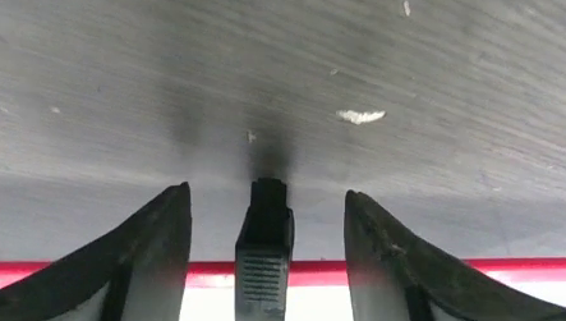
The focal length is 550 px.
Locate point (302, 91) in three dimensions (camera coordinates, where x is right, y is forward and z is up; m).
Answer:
(0.004, 0.114, 0.014)

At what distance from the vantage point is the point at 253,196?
15.4cm

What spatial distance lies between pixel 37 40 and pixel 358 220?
71 mm

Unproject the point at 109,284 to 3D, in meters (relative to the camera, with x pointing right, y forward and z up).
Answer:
(-0.025, 0.080, -0.018)

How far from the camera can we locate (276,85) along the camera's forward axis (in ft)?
0.367

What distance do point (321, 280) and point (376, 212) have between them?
0.044 meters

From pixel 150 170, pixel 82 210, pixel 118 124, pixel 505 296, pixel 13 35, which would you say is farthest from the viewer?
pixel 82 210

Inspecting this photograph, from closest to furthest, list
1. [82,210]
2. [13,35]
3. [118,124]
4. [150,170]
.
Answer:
1. [13,35]
2. [118,124]
3. [150,170]
4. [82,210]

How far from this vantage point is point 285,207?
150 mm

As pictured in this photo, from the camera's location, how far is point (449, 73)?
0.352ft

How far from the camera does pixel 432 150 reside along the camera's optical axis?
14.1 cm

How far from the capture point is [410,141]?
0.137 metres

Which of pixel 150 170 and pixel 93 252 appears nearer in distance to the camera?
pixel 93 252

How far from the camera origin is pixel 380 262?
0.093 m

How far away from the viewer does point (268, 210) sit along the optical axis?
147mm

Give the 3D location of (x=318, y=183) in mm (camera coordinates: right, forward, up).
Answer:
(10, 164, -7)

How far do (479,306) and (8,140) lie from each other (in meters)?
0.118

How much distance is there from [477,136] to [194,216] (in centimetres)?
10.3

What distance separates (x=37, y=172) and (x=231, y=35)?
91 mm

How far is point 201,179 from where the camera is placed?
16.2 centimetres

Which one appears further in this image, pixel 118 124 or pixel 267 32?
pixel 118 124

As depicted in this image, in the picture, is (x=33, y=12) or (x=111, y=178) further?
(x=111, y=178)
